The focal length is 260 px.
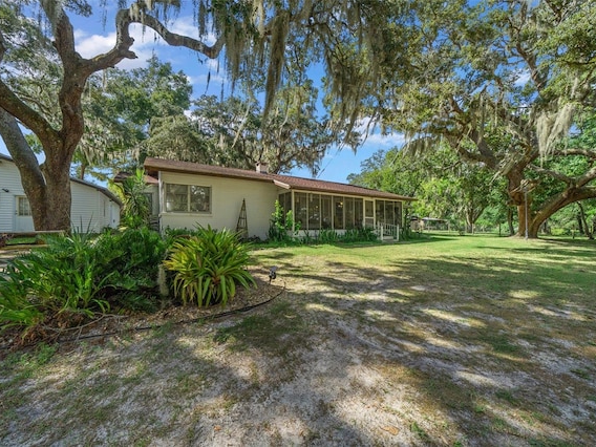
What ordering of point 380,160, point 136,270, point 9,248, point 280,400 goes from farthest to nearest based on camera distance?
point 380,160 > point 9,248 > point 136,270 > point 280,400

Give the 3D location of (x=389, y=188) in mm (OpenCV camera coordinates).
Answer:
(10629, -4096, 30314)

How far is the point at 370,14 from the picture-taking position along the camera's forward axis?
561cm

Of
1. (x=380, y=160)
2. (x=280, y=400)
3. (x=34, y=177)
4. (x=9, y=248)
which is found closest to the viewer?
(x=280, y=400)

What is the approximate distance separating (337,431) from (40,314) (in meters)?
3.03

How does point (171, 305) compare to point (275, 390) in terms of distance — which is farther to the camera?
point (171, 305)

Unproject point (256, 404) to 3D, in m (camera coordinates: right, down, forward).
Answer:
(-0.28, 1.21, 1.73)

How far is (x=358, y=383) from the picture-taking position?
1946 millimetres

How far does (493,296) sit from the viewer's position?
4182mm

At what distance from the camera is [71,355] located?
2.30 metres

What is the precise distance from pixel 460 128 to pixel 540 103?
8.10 ft

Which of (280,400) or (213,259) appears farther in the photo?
(213,259)

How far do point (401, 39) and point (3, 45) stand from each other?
998 cm

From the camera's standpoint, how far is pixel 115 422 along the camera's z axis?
61.5 inches

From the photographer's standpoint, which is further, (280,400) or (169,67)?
(169,67)

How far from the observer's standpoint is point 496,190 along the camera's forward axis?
1803 centimetres

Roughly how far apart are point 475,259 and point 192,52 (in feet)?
31.2

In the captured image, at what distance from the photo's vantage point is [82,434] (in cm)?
147

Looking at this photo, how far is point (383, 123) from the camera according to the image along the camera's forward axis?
10143 mm

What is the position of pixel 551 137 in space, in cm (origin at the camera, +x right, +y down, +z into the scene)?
(822, -278, 858)

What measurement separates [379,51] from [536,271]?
20.6 ft

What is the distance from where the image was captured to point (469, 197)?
19.3 m

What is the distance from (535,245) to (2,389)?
16.8 m
